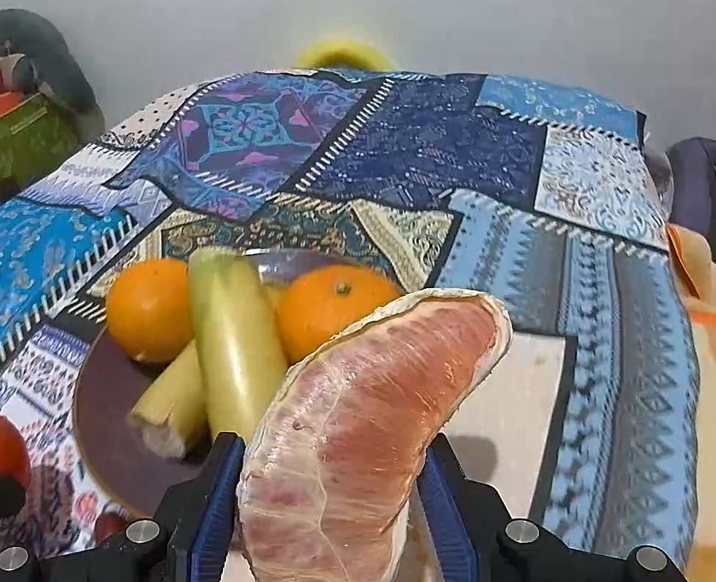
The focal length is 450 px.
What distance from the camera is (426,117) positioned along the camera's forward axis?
45.3 centimetres

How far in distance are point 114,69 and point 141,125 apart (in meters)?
1.086

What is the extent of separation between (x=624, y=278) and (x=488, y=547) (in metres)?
0.276

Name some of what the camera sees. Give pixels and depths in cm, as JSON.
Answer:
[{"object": "large peeled pomelo wedge", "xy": [363, 459], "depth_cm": 9.5}, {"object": "plate", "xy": [108, 430], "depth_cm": 19.4}]

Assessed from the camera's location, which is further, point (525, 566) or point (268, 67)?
point (268, 67)

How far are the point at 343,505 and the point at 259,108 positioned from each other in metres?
0.484

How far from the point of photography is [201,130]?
43.6cm

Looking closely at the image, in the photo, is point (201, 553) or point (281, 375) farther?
point (281, 375)

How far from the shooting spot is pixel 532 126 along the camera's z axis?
0.419 meters

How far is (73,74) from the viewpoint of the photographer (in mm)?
1164

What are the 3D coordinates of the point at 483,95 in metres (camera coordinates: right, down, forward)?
(0.142, -0.221, 0.461)

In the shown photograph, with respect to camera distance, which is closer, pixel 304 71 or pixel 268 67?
pixel 304 71

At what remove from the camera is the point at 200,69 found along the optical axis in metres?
1.232

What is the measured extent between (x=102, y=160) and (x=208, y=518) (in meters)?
0.503

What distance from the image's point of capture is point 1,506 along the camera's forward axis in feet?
0.392

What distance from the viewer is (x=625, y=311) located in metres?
0.249

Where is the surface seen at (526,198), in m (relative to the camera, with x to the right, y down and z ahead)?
(0.141, -0.079, 0.355)

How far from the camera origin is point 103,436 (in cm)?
19.1
